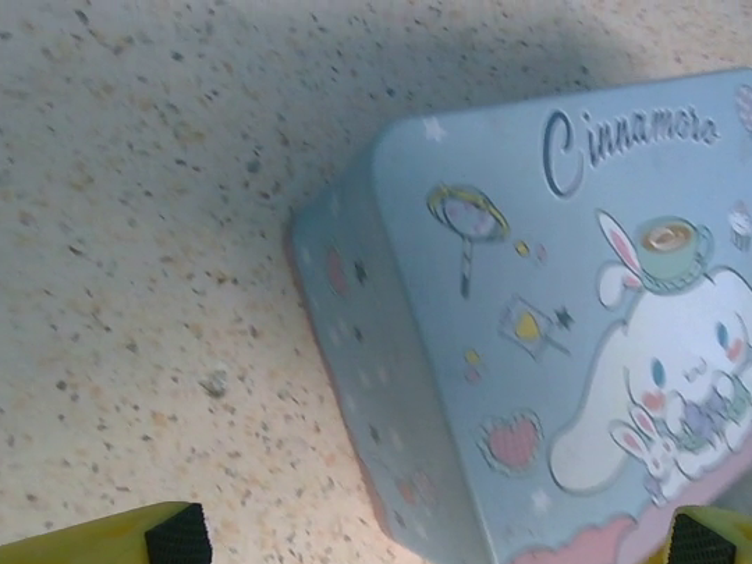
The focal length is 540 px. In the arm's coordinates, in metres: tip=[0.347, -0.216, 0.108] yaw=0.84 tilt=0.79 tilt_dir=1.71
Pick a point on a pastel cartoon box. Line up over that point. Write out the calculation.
Pastel cartoon box: at (560, 291)
Where the gripper would land: (272, 463)
Offset right in the picture ≈ 0.049 m
Offset up in the picture ≈ 0.050 m
Picture right, in the arm's axes = (cos(yaw), sin(yaw)) = (cos(0.84), sin(0.84)) = (0.667, 0.745)
Picture up, in the arm's axes = (-sin(yaw), cos(yaw)) = (-0.745, 0.667)
Move = offset right × picture right + offset up × picture up = 0.049 × (0.667, 0.745) + 0.050 × (-0.745, 0.667) = (-0.005, 0.070) m
Goal = tip + move = (0.347, -0.216) + (-0.005, 0.070) = (0.342, -0.146) m
Distance to move = √((-0.005)² + 0.070²) = 0.070 m
Lined up already (within 0.02 m)? 0.070 ≥ 0.02, so no
